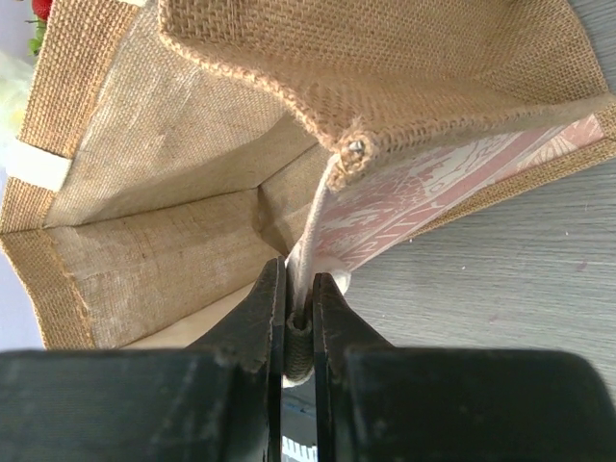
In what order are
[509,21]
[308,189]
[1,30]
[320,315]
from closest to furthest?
[320,315] < [509,21] < [308,189] < [1,30]

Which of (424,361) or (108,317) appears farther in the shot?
(108,317)

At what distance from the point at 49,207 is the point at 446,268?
0.977 feet

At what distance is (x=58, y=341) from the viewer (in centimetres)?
28.7

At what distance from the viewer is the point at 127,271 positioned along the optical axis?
0.327 m

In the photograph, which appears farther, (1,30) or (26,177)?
(1,30)

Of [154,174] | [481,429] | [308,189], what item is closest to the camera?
[481,429]

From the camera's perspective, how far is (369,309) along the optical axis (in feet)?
1.294

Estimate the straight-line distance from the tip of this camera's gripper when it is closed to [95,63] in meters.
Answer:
0.155

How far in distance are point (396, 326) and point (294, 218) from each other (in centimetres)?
15.5

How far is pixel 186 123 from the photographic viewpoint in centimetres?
26.7

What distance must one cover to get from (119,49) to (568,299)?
30.5 centimetres

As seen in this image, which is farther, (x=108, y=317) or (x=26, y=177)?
(x=108, y=317)

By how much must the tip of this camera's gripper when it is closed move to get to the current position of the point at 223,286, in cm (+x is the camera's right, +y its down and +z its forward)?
(-7.7, 3.4, 23.9)

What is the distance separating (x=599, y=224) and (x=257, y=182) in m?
0.301

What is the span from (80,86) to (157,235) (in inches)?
6.25

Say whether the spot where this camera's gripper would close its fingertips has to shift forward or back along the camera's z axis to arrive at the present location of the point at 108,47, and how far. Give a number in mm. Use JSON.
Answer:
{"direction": "forward", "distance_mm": 50}

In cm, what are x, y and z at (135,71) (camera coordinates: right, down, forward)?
(-9.0, -8.2, 21.6)

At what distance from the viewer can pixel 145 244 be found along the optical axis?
1.127 feet

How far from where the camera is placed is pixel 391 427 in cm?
3.0

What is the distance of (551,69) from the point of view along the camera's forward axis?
250mm

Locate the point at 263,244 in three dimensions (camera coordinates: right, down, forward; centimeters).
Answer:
(-4.6, 1.5, 43.2)

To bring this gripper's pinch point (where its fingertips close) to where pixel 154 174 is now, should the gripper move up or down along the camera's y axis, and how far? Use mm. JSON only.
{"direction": "up", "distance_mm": 58}

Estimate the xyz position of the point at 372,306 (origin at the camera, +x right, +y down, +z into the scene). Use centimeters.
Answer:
(6.0, 7.1, 39.1)

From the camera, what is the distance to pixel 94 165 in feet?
0.879

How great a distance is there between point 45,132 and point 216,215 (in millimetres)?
180

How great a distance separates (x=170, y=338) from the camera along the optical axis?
1.107 ft
